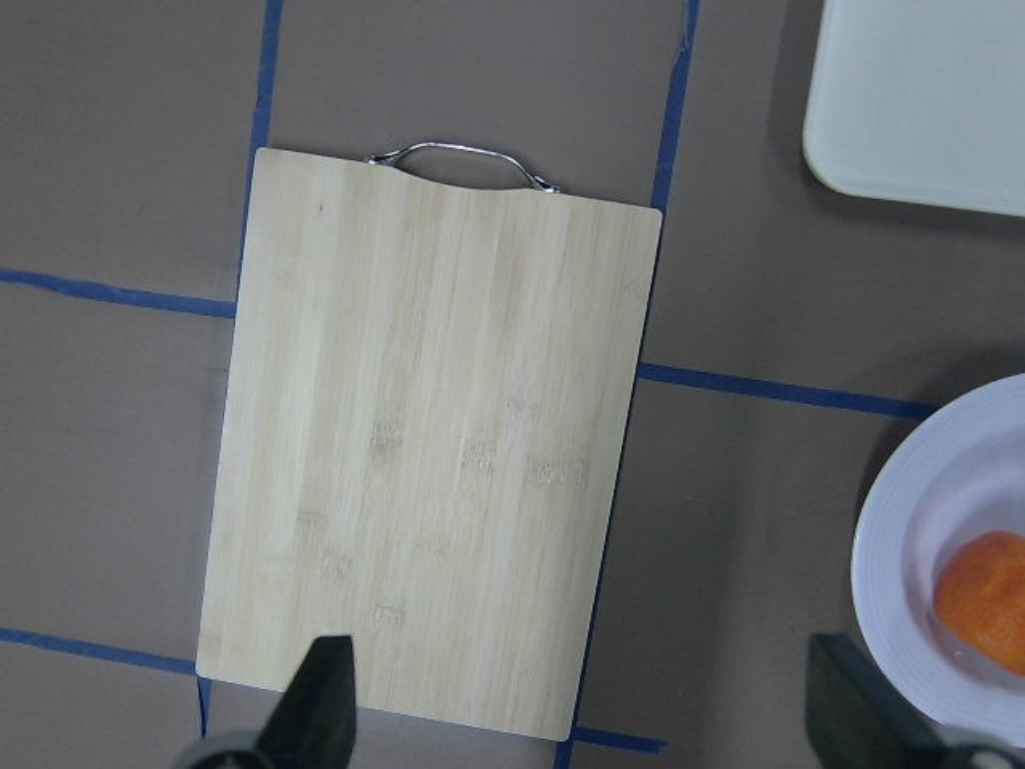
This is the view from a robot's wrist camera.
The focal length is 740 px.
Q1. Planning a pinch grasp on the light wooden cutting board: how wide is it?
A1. About 24.5 cm.

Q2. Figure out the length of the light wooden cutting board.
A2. About 35.6 cm.

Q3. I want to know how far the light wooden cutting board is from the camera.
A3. About 45.5 cm.

